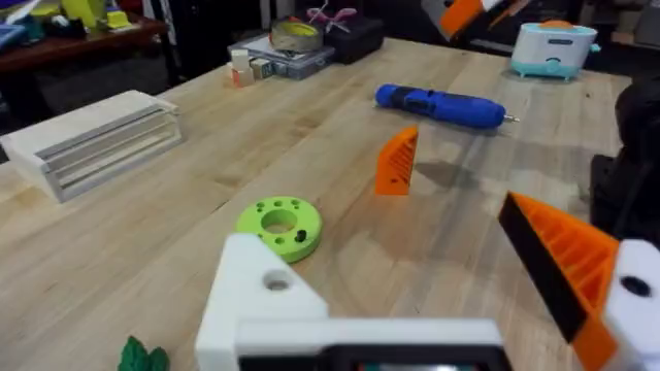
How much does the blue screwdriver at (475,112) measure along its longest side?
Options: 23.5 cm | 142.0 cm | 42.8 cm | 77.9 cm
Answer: 23.5 cm
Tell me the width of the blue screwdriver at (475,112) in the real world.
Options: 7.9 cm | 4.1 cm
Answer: 4.1 cm
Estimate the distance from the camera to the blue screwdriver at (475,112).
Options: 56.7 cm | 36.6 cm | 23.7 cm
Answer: 56.7 cm
